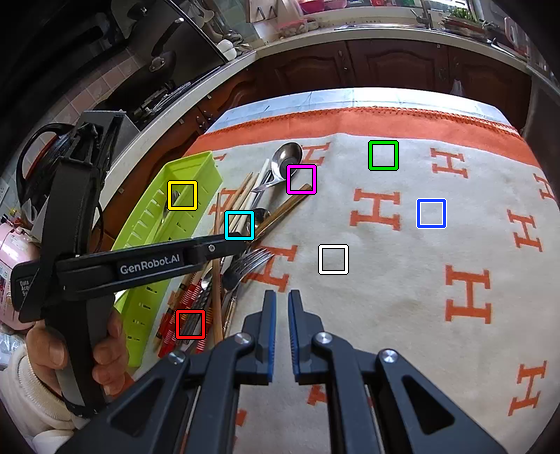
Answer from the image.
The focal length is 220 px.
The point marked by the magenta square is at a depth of 23 cm.
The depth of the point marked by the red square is 18 cm.
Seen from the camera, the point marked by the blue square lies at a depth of 16 cm.
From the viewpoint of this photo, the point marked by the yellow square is 23 cm away.
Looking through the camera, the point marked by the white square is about 17 cm away.
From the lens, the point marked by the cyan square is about 21 cm away.
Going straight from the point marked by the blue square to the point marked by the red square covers 25 cm.
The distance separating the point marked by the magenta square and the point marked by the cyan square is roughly 9 cm.
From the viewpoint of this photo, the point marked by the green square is 21 cm away.
